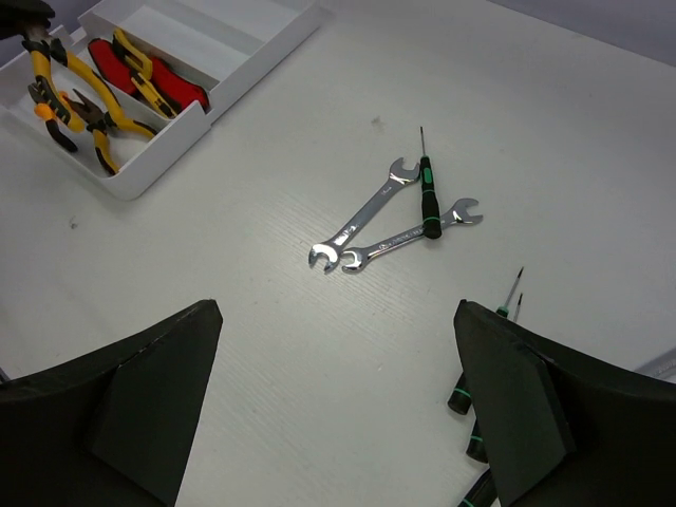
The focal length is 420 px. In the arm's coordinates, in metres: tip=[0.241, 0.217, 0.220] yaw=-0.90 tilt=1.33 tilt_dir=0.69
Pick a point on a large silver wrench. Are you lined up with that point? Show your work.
Large silver wrench: at (399, 176)
Going straight down, the gripper lands at: (361, 398)
Error right in the image ≈ 0.045 m
Error up in the image ≈ 0.219 m
Image right, in the arm's axes = (cos(yaw), sin(yaw)) = (cos(-0.90), sin(-0.90)) = (0.622, -0.783)
Image up, in the arm's axes = (-sin(yaw), cos(yaw)) = (0.783, 0.622)
Move = error right × image right + error up × image up = 0.045 × (0.622, -0.783) + 0.219 × (0.783, 0.622) = (0.199, 0.101) m
New position = tip + move = (0.241, 0.217) + (0.199, 0.101) = (0.440, 0.318) m
Length of the move = √(0.199² + 0.101²) = 0.223 m
Lined up (within 0.02 m)? 0.223 ≥ 0.02, so no
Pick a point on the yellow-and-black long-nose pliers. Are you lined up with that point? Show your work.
Yellow-and-black long-nose pliers: at (43, 47)
Going straight down, the gripper lands at: (361, 398)
Error right in the image ≈ -0.281 m
Error up in the image ≈ 0.294 m
Image right, in the arm's axes = (cos(yaw), sin(yaw)) = (cos(-0.90), sin(-0.90)) = (0.622, -0.783)
Image up, in the arm's axes = (-sin(yaw), cos(yaw)) = (0.783, 0.622)
Move = error right × image right + error up × image up = -0.281 × (0.622, -0.783) + 0.294 × (0.783, 0.622) = (0.055, 0.403) m
New position = tip + move = (0.241, 0.217) + (0.055, 0.403) = (0.296, 0.620) m
Length of the move = √(0.055² + 0.403²) = 0.407 m
Lined up (within 0.02 m)? 0.407 ≥ 0.02, so no
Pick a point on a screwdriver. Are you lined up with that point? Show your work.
Screwdriver: at (430, 205)
Going straight down, the gripper lands at: (361, 398)
Error right in the image ≈ 0.071 m
Error up in the image ≈ 0.173 m
Image right, in the arm's axes = (cos(yaw), sin(yaw)) = (cos(-0.90), sin(-0.90)) = (0.622, -0.783)
Image up, in the arm's axes = (-sin(yaw), cos(yaw)) = (0.783, 0.622)
Move = error right × image right + error up × image up = 0.071 × (0.622, -0.783) + 0.173 × (0.783, 0.622) = (0.180, 0.052) m
New position = tip + move = (0.241, 0.217) + (0.180, 0.052) = (0.421, 0.269) m
Length of the move = √(0.180² + 0.052²) = 0.187 m
Lined up (within 0.02 m)? 0.187 ≥ 0.02, so no
